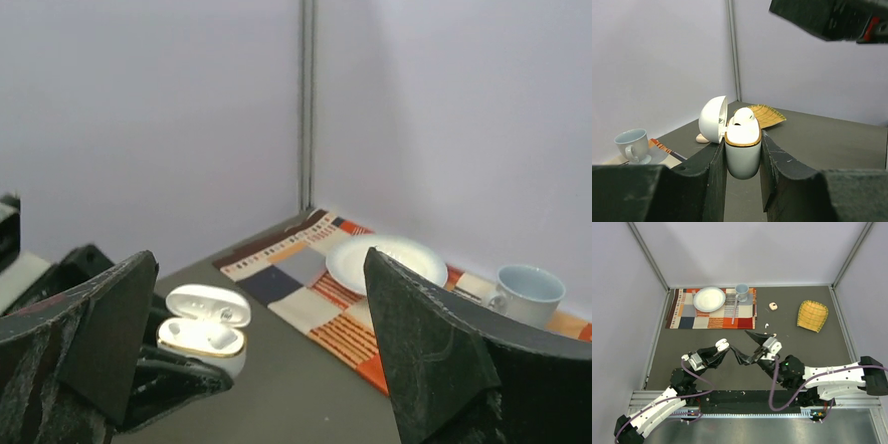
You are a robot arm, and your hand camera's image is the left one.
Along where the gripper points, the separation between its tips and the case near (202, 335) is 1.0 cm.
To line up with the case near (202, 335), the gripper must shift left.
